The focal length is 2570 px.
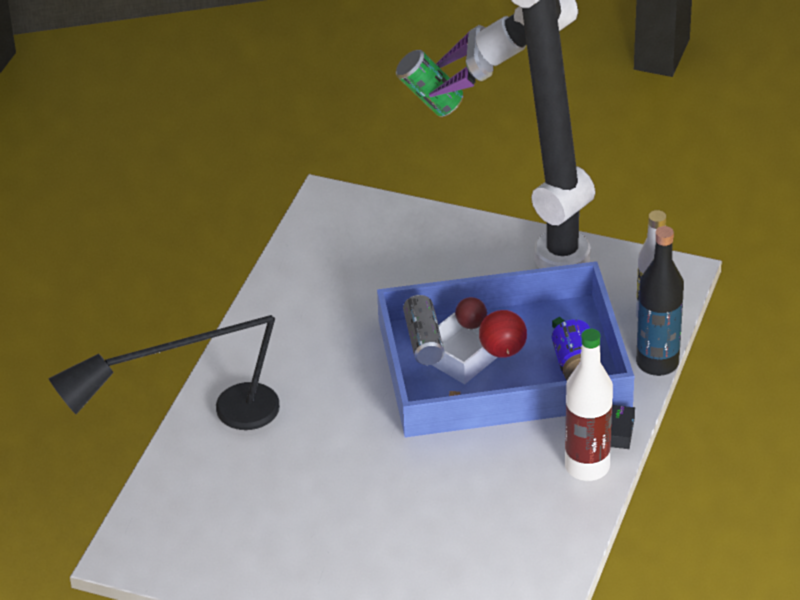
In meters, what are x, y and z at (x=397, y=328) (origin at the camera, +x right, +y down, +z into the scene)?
(-0.004, 0.051, 4.612)

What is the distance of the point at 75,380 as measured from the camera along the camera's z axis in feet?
13.775

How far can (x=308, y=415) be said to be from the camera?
446.1 centimetres

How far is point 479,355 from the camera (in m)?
4.496

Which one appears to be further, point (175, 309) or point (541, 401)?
point (175, 309)

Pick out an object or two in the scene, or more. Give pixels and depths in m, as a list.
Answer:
- ball (470,312): 4.506 m

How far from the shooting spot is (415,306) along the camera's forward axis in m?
4.504

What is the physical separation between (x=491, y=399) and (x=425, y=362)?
0.145 metres

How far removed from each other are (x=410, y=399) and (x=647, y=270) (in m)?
0.470

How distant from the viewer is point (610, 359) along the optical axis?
453.7 centimetres

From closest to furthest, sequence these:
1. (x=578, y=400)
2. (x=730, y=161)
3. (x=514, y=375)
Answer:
(x=578, y=400) → (x=514, y=375) → (x=730, y=161)

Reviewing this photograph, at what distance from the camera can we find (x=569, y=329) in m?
4.496

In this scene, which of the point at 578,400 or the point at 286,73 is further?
the point at 286,73

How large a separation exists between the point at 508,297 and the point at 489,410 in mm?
303

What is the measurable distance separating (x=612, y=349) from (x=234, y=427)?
678 mm

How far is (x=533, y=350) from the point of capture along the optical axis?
4560 millimetres

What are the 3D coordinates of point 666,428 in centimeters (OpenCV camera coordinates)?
(59.2, 28.5, 571.9)

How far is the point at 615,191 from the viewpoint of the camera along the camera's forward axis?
632.2 centimetres
